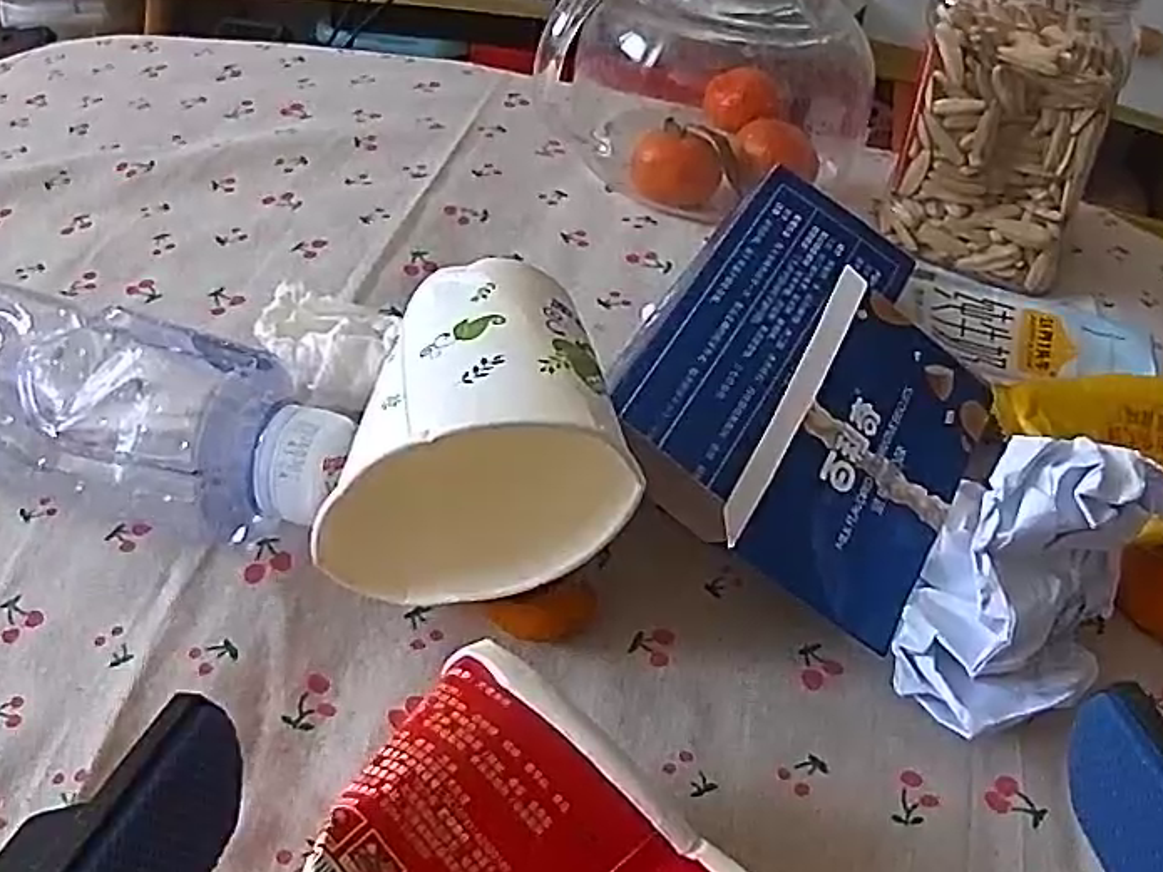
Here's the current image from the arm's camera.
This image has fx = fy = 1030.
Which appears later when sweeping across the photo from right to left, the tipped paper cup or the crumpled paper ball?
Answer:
the tipped paper cup
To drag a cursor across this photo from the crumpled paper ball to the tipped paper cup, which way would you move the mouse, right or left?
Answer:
left
